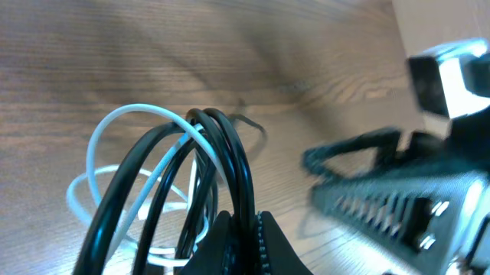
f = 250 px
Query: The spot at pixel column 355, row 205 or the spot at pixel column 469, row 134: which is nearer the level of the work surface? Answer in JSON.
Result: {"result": "spot at pixel column 355, row 205"}
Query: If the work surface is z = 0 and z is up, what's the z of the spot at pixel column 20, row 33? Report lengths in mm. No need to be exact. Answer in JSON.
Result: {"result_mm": 0}
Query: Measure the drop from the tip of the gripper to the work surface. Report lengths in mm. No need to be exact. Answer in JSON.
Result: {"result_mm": 248}
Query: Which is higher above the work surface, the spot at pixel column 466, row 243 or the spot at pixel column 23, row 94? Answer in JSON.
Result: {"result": "spot at pixel column 466, row 243"}
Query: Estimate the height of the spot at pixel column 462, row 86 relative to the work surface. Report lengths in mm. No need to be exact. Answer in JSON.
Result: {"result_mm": 288}
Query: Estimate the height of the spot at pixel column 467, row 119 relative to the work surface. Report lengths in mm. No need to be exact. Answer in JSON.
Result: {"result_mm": 284}
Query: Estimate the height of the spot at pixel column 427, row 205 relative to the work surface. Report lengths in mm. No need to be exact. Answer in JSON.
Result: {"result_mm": 271}
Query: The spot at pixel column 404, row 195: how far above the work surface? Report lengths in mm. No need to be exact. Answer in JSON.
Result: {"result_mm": 264}
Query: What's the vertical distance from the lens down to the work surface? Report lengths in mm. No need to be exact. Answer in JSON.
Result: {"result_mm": 333}
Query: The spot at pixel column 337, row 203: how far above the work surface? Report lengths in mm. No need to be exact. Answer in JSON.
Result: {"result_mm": 236}
